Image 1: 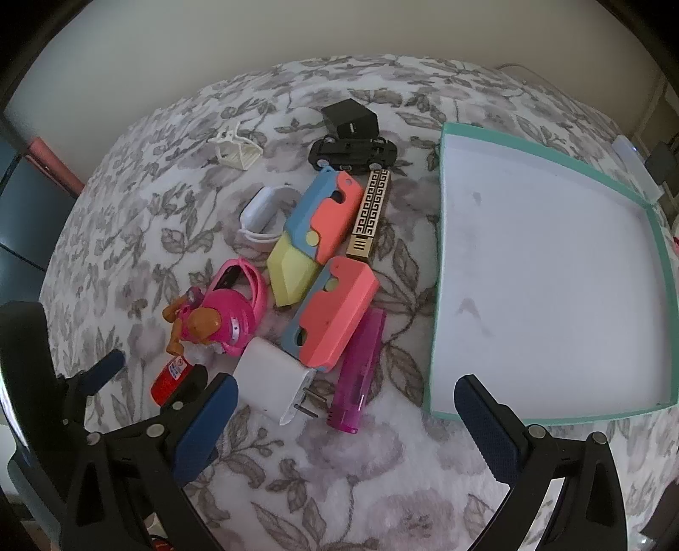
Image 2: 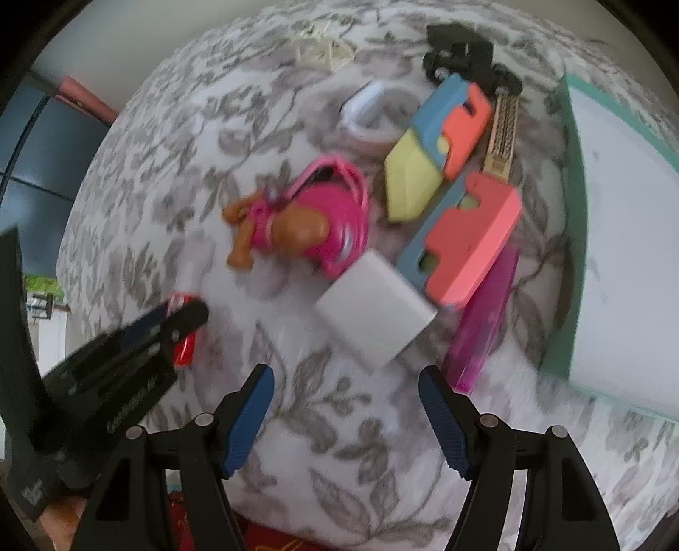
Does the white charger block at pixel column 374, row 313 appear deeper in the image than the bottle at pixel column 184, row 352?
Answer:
No.
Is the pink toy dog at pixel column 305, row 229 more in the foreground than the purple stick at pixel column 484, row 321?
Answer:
Yes.
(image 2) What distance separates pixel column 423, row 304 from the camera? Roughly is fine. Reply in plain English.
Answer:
The z-distance from the camera to pixel column 423, row 304 is 11 centimetres.
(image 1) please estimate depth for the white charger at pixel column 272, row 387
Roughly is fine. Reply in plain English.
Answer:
Seen from the camera, the white charger at pixel column 272, row 387 lies at a depth of 14 centimetres.
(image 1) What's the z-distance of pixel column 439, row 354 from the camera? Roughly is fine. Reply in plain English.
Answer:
Measured from the camera, pixel column 439, row 354 is 16 centimetres away.
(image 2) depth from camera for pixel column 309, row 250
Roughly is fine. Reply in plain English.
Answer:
Pixel column 309, row 250 sits 10 centimetres from the camera.
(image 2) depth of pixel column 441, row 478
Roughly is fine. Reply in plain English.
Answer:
From where the picture was taken, pixel column 441, row 478 is about 12 centimetres away.
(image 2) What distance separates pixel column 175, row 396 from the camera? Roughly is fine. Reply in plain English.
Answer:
The camera depth at pixel column 175, row 396 is 17 centimetres.
